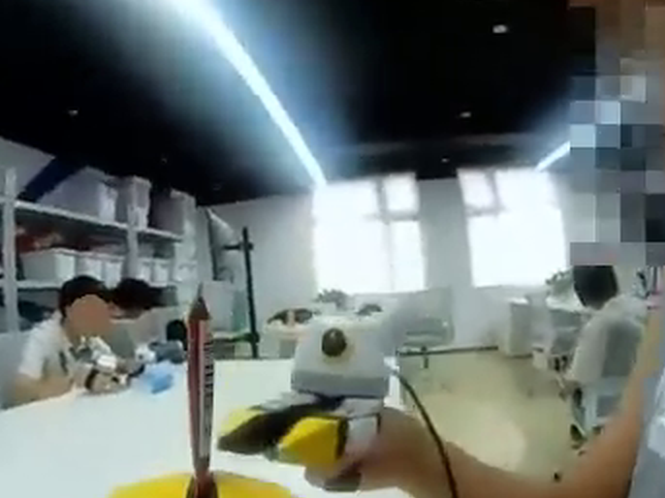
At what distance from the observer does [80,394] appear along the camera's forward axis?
1.21 m

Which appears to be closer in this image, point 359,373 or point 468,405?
point 359,373

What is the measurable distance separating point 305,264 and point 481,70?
3248 mm

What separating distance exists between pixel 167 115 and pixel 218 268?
6.265 feet

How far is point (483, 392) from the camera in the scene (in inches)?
140.34

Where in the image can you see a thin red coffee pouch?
(200,380)

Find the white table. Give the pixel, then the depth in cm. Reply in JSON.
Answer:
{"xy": [37, 475], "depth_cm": 54.5}

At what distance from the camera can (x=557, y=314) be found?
379.2cm

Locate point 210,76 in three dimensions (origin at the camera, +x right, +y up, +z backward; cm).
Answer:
(-85.5, 133.5, -284.4)

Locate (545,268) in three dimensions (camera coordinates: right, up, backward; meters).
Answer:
(2.870, -0.180, -4.908)

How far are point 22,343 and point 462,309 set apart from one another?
4.69 m

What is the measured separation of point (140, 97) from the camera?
286.0 cm

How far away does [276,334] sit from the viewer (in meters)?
3.40

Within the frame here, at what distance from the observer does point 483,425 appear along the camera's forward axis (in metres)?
2.73

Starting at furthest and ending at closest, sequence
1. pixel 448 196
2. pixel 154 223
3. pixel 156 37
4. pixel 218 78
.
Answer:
pixel 448 196 > pixel 154 223 > pixel 218 78 > pixel 156 37

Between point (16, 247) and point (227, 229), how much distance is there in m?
1.90

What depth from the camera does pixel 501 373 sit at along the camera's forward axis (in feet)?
13.81

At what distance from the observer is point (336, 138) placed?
4.51 meters

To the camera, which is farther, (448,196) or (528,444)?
(448,196)
